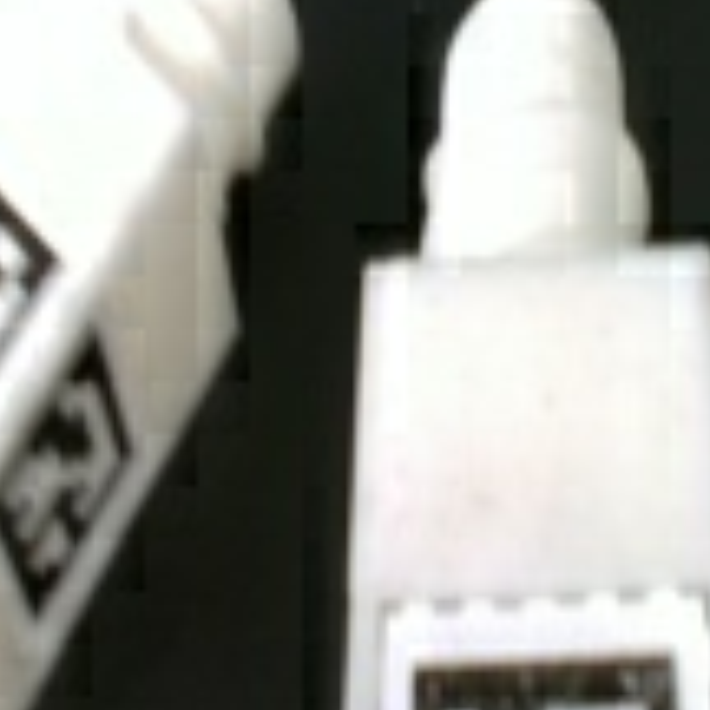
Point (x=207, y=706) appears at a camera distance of 15 centimeters.
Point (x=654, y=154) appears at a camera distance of 18 centimeters.
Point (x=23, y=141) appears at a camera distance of 15 centimeters.
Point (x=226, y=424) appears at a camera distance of 17 centimeters.
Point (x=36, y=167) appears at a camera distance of 15 centimeters.
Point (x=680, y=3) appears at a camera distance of 19 centimeters.
